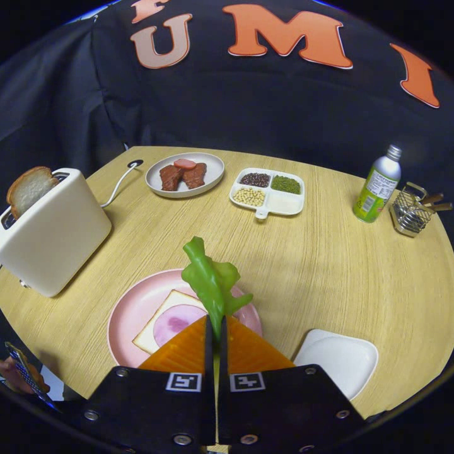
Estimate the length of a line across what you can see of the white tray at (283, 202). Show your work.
True size ≈ 16.5 cm
Opposite edges: (231, 188), (304, 201)
Apparent size = √((304 − 231)² + (201 − 188)²) = 74 px
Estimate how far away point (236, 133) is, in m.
0.69
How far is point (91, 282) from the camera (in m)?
0.32
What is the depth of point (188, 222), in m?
0.41
